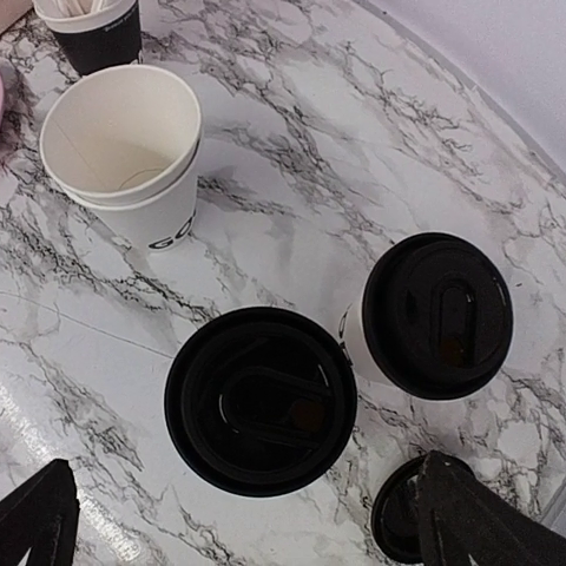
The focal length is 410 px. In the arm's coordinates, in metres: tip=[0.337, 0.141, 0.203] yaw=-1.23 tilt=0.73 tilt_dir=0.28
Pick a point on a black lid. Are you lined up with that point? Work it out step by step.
Black lid: pixel (260, 394)
Going straight down, the gripper lands at: (237, 448)
Gap right in the image: about 0.010 m
Gap up in the image: about 0.023 m
Image right, in the arm's axes = (cos(yaw), sin(yaw)) = (cos(-1.23), sin(-1.23)) = (0.334, -0.942)
Image up, in the arm's axes = (-sin(yaw), cos(yaw)) = (0.942, 0.334)
Move = gap right * image right + gap up * image up = 0.010 * (0.334, -0.942) + 0.023 * (0.942, 0.334) = (0.025, -0.002) m
Goal = tip + move = (0.337, 0.141) + (0.025, -0.002) = (0.362, 0.139) m
Distance to move = sqrt(0.025^2 + (-0.002)^2) = 0.025 m
Lined up (within 0.02 m)? 0.025 >= 0.02, so no
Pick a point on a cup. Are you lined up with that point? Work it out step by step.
Cup: pixel (100, 40)
Going straight down, the gripper lands at: (237, 448)
Gap right in the image: about -0.107 m
Gap up in the image: about 0.284 m
Image right, in the arm's axes = (cos(yaw), sin(yaw)) = (cos(-1.23), sin(-1.23)) = (0.334, -0.942)
Image up, in the arm's axes = (-sin(yaw), cos(yaw)) = (0.942, 0.334)
Move = gap right * image right + gap up * image up = -0.107 * (0.334, -0.942) + 0.284 * (0.942, 0.334) = (0.232, 0.196) m
Goal = tip + move = (0.337, 0.141) + (0.232, 0.196) = (0.569, 0.337) m
Distance to move = sqrt(0.232^2 + 0.196^2) = 0.304 m
Lined up (within 0.02 m)? 0.304 >= 0.02, so no
